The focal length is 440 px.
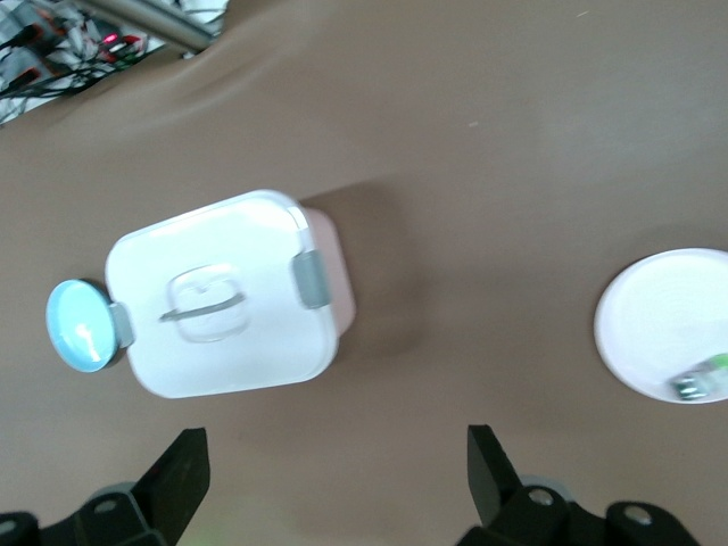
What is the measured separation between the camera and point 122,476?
0.91 m

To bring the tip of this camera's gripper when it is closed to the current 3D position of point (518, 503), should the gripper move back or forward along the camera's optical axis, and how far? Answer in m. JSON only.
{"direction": "back", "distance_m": 0.061}

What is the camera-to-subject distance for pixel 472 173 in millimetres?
576

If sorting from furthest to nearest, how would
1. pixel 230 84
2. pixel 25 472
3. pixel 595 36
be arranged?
pixel 25 472
pixel 230 84
pixel 595 36

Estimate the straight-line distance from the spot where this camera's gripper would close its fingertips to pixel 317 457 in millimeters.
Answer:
622

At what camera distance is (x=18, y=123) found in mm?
856

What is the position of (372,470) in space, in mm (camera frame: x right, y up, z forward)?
(9, -311, 698)

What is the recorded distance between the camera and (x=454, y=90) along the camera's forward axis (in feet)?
1.86

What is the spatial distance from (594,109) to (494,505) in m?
0.53

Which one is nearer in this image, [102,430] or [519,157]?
[519,157]

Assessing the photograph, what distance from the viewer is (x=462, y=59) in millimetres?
559

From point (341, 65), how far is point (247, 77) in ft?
0.51

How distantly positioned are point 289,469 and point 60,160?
717mm

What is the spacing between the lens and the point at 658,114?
0.50 m

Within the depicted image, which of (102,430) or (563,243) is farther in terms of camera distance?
(102,430)

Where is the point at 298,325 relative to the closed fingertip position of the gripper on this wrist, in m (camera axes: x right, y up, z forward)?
(-0.070, -0.001, 0.360)

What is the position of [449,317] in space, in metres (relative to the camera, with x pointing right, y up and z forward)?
(0.116, -0.060, 0.617)

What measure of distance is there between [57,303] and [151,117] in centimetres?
42.9

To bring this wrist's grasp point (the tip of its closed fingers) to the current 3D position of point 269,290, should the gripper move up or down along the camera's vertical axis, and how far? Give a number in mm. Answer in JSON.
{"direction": "up", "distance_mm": 41}

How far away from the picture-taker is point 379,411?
678mm

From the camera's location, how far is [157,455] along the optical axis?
86.4cm

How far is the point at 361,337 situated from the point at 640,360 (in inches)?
14.58

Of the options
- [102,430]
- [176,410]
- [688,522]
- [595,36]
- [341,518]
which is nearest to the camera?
[595,36]

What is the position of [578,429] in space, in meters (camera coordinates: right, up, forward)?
(0.281, -0.205, 0.579)

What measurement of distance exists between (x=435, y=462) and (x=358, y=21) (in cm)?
64.1

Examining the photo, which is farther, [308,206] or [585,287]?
[308,206]

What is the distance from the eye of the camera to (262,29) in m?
0.65
